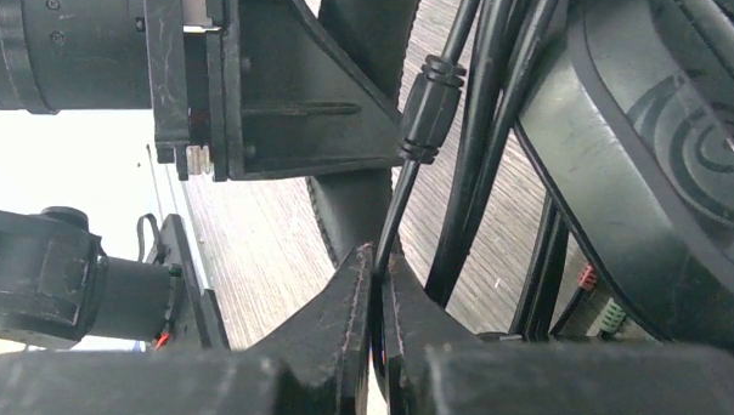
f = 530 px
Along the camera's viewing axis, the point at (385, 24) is 19.1 cm out.
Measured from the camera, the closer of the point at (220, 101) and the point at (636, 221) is the point at (636, 221).
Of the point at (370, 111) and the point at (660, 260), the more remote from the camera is the point at (370, 111).
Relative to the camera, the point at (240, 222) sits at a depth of 40.2 cm.
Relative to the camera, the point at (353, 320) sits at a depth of 9.5 cm.
